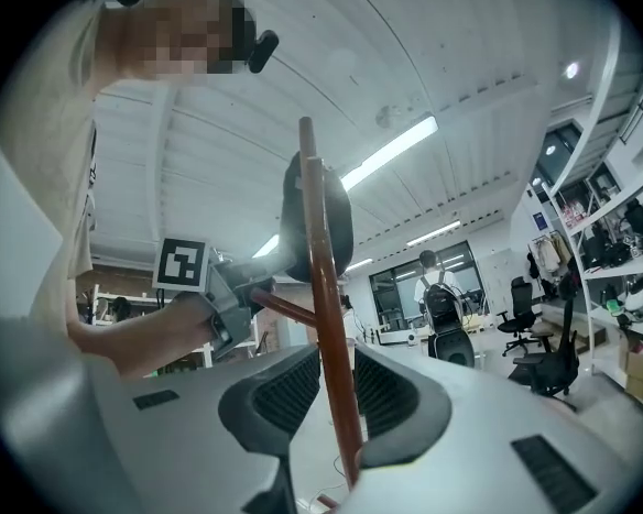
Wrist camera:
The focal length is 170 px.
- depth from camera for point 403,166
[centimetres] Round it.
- 183 cm.
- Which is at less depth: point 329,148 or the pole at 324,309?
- The pole at 324,309.
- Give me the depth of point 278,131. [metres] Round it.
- 1.33 m.
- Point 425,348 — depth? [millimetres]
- 3521 mm.
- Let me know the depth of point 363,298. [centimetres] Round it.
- 509 cm.
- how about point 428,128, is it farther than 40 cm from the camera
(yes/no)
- Yes.
